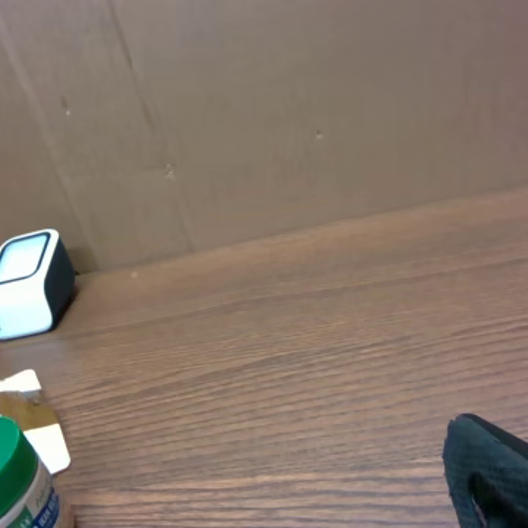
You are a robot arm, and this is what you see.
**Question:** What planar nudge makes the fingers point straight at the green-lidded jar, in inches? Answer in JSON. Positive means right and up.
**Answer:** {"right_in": -4, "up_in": -6}

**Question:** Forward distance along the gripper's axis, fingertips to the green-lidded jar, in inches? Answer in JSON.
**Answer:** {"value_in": 4}

